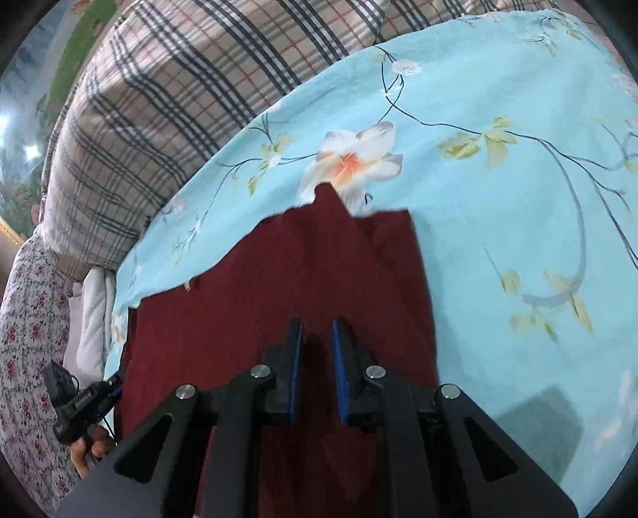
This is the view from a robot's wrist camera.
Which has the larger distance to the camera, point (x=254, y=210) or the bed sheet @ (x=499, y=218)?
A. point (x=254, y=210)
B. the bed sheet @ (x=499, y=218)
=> A
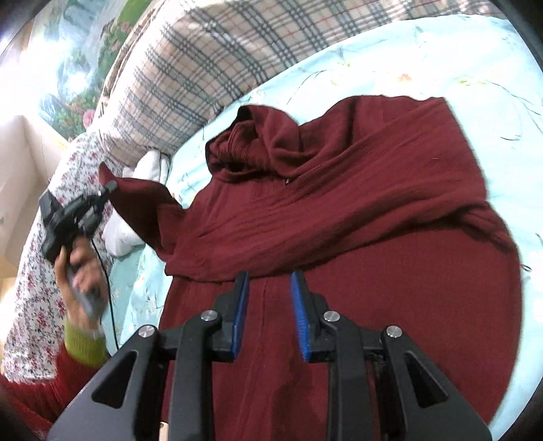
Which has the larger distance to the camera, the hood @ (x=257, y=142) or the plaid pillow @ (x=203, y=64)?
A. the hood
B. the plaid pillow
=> B
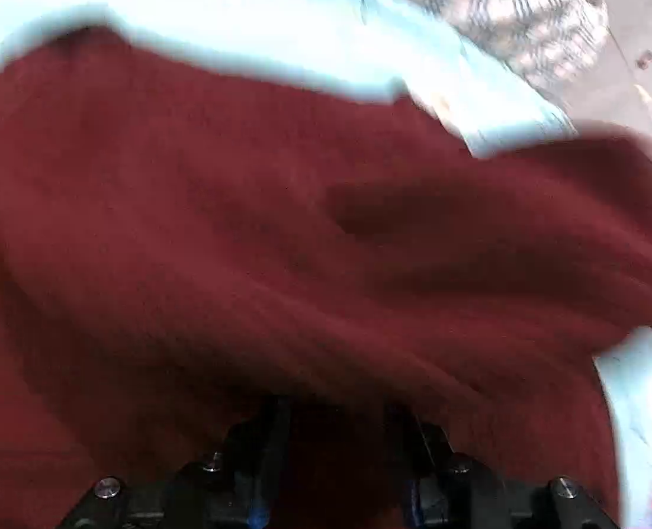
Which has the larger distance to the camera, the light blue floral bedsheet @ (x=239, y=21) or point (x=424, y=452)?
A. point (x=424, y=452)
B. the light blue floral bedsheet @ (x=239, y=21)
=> B
